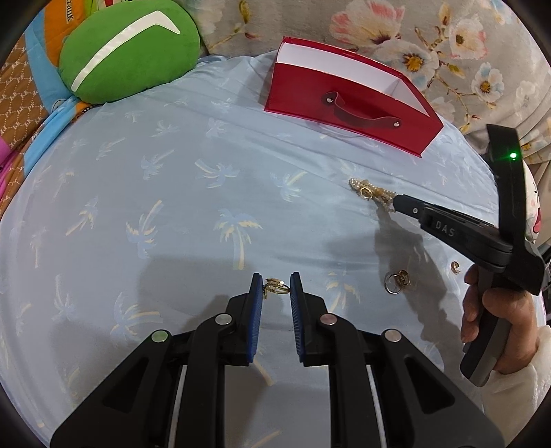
does the camera sit more than 30 cm from the small gold clip earring @ column 275, row 286 Answer: no
does the camera sit more than 14 cm from the pale blue palm-print sheet @ column 172, row 206 Answer: yes
does the camera sit more than 10 cm from the open red box @ column 310, row 90 Answer: yes
does the camera sit more than 14 cm from the spot at column 418, row 121 Answer: yes
does the camera sit more than 12 cm from the spot at column 411, row 177 Answer: yes
